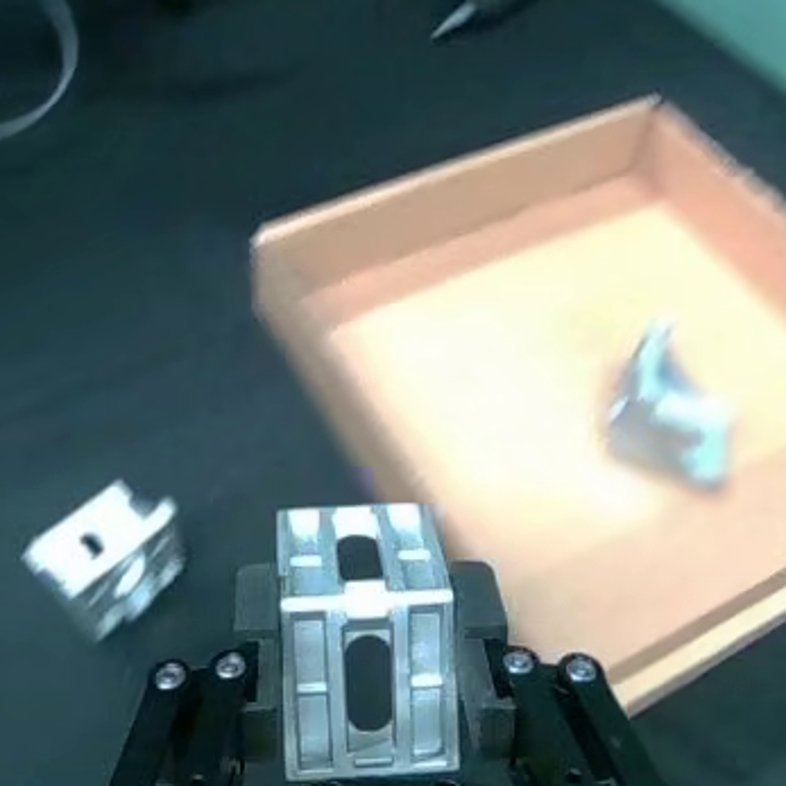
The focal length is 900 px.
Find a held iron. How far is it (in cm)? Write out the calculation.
Position in the image: (363, 667)
Edge pixels: (281, 645), (453, 637)
Span in pixels = √((453 − 281)² + (645 − 637)²) = 172 px
Real span ≈ 2.9 cm
Depth = focal length × real span ÷ span in pixels = 900 × 2.9 ÷ 172 = 15.2 cm
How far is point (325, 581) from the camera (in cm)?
15.3
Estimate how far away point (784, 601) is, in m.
0.25
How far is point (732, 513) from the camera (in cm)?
31.3
